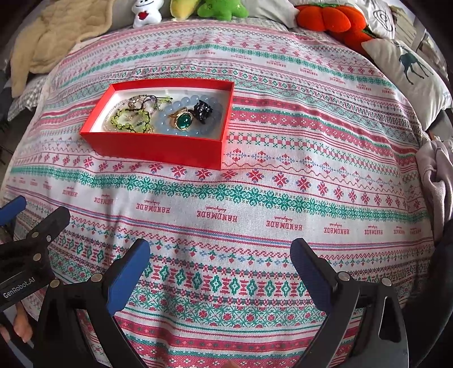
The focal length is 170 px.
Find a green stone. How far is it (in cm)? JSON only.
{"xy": [184, 119], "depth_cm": 16.8}
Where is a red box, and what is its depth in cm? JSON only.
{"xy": [198, 152], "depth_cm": 16.9}
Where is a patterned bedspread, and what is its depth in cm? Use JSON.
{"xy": [320, 164], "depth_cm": 19.7}
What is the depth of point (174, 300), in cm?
13.8
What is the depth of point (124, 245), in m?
0.160
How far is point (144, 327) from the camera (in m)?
0.123
